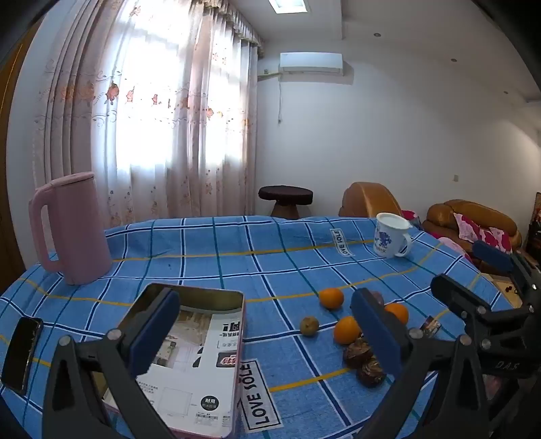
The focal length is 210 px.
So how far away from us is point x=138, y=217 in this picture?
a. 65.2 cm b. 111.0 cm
b. 111.0 cm
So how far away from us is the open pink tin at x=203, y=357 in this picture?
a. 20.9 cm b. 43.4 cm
a. 20.9 cm
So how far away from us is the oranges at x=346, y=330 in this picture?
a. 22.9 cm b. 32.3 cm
a. 22.9 cm
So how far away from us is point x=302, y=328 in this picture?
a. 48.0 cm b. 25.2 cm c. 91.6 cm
b. 25.2 cm
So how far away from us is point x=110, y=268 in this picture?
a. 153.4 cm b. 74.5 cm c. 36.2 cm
c. 36.2 cm
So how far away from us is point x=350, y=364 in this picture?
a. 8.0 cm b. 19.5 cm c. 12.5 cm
b. 19.5 cm
